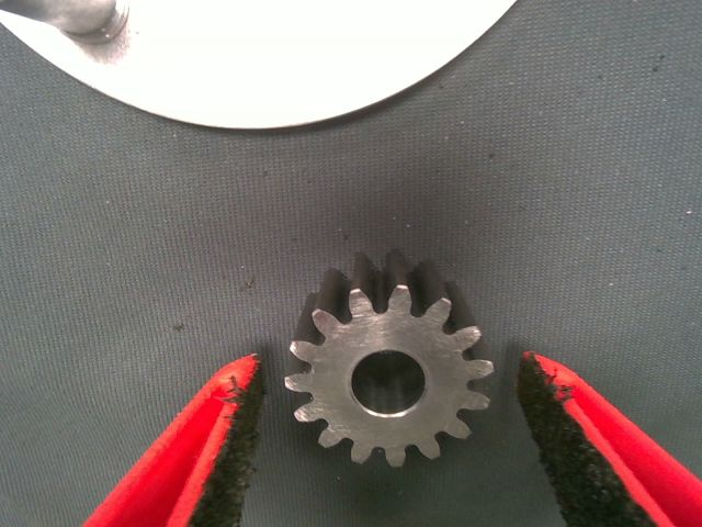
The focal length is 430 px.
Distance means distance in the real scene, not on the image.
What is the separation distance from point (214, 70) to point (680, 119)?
0.308 feet

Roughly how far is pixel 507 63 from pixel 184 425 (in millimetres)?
92

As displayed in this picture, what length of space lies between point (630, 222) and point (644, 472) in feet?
0.177

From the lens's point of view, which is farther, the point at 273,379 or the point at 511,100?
the point at 273,379

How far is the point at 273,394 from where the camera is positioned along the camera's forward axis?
110 millimetres

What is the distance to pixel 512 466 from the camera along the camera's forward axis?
4.58 inches

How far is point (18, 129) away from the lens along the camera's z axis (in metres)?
0.090

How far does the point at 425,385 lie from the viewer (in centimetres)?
8.5

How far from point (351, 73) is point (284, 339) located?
62mm

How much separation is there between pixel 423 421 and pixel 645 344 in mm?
62

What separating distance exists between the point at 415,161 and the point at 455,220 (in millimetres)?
16

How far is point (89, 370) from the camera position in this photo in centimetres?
10.9

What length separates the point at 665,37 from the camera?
0.265ft

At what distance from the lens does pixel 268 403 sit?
0.111 metres

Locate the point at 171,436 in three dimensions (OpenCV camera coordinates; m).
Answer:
(-0.031, 0.028, 0.071)

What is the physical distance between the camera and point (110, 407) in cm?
11.3

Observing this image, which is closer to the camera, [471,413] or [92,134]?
[92,134]

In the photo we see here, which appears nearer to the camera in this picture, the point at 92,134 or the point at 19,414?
the point at 92,134

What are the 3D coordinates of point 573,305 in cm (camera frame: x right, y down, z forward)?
(5.3, 0.8, 10.1)

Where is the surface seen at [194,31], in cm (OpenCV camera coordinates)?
(-2.8, -4.3, 7.5)

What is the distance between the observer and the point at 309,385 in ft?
0.278
